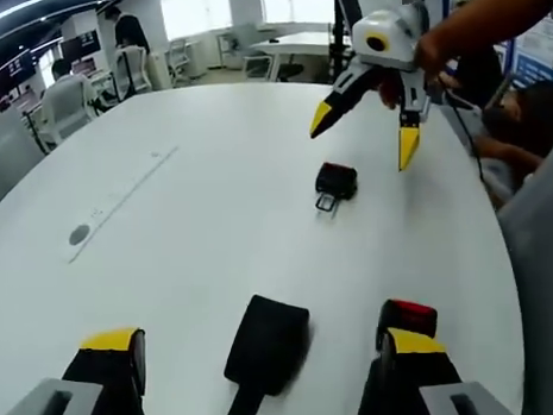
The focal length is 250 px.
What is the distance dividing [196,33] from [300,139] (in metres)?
4.844

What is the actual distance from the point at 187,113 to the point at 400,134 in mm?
538

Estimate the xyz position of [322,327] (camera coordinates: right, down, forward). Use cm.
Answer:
(4.2, 10.4, 20.0)

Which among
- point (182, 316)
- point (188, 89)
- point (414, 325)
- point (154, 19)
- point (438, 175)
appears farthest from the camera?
point (154, 19)

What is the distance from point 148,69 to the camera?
9.167ft

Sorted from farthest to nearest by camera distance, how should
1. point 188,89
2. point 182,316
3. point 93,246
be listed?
point 188,89
point 93,246
point 182,316

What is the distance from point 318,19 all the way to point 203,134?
162.07 inches

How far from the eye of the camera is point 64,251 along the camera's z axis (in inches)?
10.83

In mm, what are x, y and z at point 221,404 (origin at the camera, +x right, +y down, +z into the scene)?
(-40, 157, 151)

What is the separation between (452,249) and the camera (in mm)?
244

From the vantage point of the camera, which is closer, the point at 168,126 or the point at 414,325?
the point at 414,325

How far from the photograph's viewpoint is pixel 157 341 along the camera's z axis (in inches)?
7.54

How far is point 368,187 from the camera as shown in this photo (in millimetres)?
333

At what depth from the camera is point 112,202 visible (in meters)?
0.350

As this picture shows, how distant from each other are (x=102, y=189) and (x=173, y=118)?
296mm

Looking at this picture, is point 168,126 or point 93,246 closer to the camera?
point 93,246

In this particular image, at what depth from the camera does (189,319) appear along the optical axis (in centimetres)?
21.0

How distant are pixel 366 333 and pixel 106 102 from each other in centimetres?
307.8

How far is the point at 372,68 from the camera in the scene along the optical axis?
0.267 metres

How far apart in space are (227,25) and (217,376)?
4.927m

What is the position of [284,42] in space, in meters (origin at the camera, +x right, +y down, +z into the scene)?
(0.095, -1.407, 1.815)

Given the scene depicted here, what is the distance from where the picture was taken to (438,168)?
35.8 cm

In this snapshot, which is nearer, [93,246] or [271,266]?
[271,266]
